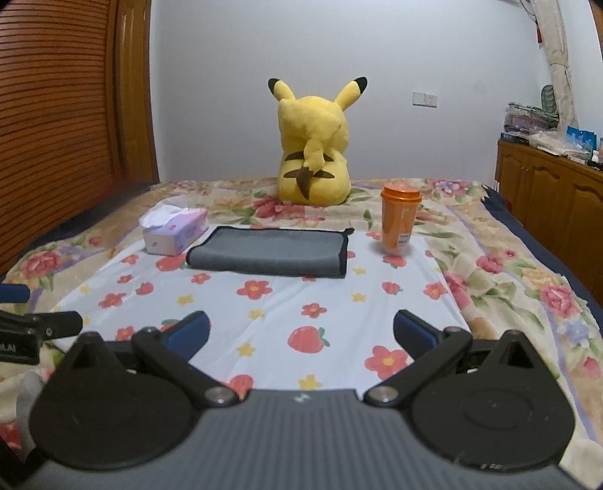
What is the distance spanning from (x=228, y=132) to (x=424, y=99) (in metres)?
1.365

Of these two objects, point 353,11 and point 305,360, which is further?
point 353,11

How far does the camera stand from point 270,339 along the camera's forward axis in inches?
13.59

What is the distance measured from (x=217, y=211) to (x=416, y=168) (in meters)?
1.437

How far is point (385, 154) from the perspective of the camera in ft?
5.721

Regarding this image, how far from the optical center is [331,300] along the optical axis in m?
0.419

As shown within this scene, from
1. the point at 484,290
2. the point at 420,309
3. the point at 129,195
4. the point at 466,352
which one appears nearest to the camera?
the point at 466,352

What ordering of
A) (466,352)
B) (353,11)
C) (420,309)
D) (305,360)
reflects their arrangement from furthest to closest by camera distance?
1. (353,11)
2. (420,309)
3. (305,360)
4. (466,352)

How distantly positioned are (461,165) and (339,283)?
1.730 m

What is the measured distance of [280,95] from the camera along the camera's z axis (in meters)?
0.893

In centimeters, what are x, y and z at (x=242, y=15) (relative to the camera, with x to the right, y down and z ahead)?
(-41.5, -159.2, 139.6)

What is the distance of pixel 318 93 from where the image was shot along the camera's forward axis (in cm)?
162.4

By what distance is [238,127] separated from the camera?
1782 mm

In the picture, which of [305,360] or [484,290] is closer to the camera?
[305,360]

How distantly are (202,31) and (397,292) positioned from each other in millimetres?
2103

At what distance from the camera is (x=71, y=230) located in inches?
24.57

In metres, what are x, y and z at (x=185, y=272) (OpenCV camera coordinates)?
(-0.221, 0.050, 0.493)

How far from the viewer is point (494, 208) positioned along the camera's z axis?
0.854m

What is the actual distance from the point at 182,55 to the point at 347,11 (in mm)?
1205

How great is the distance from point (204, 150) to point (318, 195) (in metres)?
1.405

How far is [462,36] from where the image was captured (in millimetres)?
1257

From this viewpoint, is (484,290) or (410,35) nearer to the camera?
(484,290)

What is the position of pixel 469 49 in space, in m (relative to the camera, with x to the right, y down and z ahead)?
(1.145, -1.347, 1.292)
